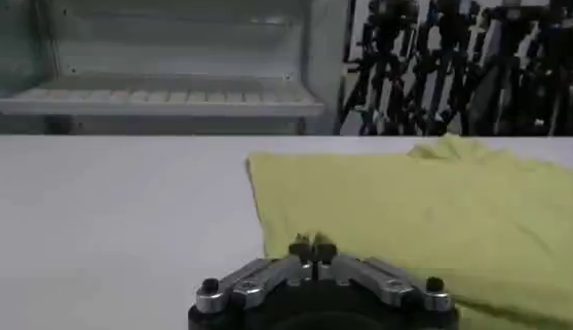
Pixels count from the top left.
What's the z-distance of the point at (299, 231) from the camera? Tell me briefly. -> I'd estimate 1 ft.
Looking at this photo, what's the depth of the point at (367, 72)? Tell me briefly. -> The camera is 4 ft from the point at (367, 72).
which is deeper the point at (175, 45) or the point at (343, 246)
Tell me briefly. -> The point at (175, 45) is more distant.
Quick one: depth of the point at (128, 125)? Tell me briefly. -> Looks like 4 ft.
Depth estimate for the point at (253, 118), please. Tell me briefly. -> About 5 ft from the camera.
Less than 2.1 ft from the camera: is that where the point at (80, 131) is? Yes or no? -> no
